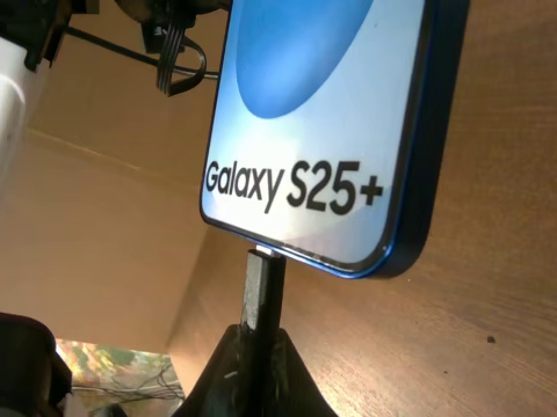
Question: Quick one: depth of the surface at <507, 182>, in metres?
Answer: I'd say 0.330 metres.

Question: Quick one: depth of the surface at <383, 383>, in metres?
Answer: I'd say 0.370 metres.

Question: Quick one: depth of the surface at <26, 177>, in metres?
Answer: I'd say 0.680 metres.

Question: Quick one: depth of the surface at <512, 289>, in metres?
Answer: I'd say 0.301 metres.

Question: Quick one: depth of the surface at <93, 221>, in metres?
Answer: I'd say 0.751 metres.

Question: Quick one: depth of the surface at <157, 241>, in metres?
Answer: I'd say 0.823 metres.

